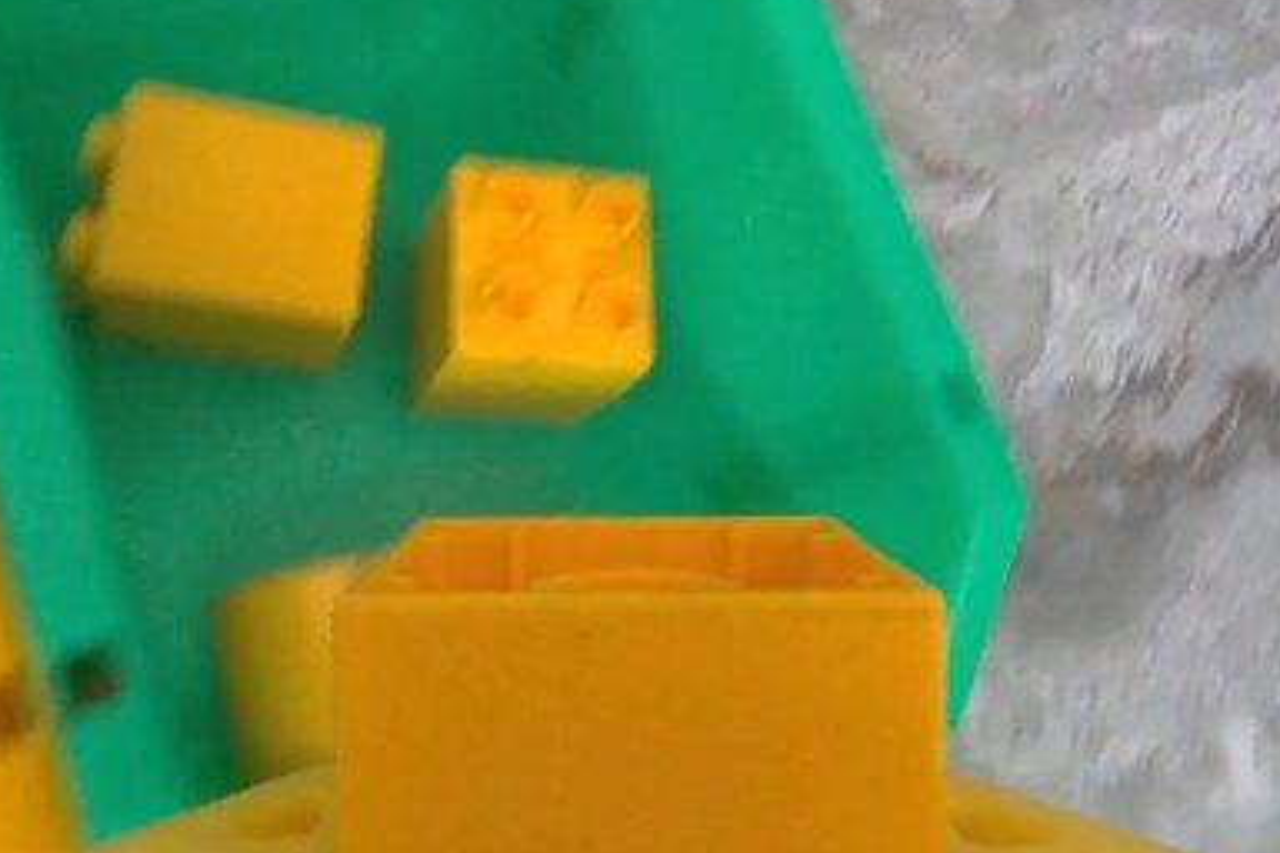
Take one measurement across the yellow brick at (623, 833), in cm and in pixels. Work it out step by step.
Actual size ≈ 2.7 cm
Endpoints: (335, 833), (948, 833)
Size in pixels = 948 - 335 = 613 px
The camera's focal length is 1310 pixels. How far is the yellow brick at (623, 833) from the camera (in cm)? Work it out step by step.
Distance = focal length × actual size / size in pixels = 1310 × 2.7 / 613 = 5.8 cm
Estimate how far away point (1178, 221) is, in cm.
29.5
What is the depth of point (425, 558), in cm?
7.7
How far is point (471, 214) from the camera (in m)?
0.200
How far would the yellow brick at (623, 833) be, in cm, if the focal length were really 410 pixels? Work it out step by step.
Distance = focal length × actual size / size in pixels = 410 × 2.7 / 613 = 1.8 cm
